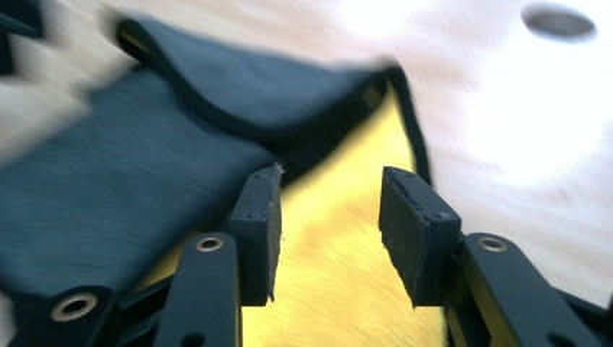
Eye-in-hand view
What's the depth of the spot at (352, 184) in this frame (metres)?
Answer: roughly 0.170 metres
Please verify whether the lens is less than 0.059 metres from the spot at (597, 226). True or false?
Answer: false
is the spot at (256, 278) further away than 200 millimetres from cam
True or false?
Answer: false
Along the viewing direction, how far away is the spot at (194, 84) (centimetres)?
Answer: roughly 20.8 centimetres
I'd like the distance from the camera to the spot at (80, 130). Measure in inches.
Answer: roughly 8.0 inches
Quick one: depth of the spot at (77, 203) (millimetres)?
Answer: roughly 173 millimetres
